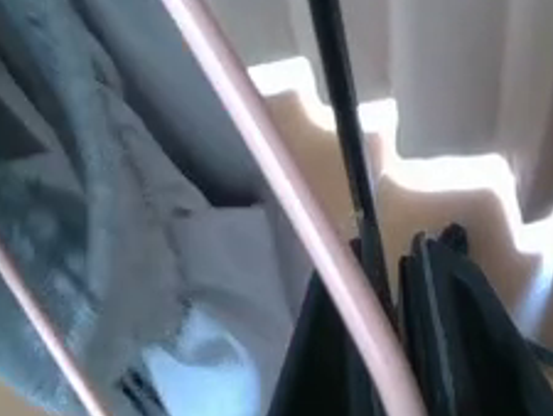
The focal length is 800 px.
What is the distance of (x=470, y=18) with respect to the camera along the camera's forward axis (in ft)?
2.726

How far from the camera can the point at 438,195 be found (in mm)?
1136

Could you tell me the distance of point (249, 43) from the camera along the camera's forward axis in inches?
43.30

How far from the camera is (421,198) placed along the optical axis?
1.144 meters

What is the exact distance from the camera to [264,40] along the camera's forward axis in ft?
3.537

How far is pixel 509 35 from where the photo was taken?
847 millimetres

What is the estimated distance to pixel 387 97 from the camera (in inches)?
43.77
